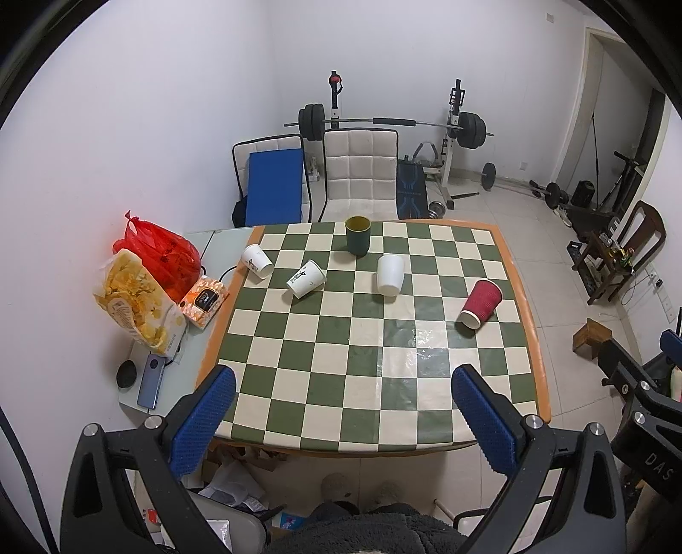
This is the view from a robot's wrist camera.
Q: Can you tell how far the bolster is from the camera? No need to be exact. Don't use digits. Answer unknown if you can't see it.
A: unknown
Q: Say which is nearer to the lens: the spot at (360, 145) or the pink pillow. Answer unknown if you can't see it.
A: unknown
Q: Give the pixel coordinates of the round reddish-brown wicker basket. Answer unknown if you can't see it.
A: unknown
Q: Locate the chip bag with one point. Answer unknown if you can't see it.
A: (139, 298)
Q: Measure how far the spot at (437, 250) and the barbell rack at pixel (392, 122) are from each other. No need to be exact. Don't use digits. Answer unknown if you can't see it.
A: One hundred fifty-one centimetres
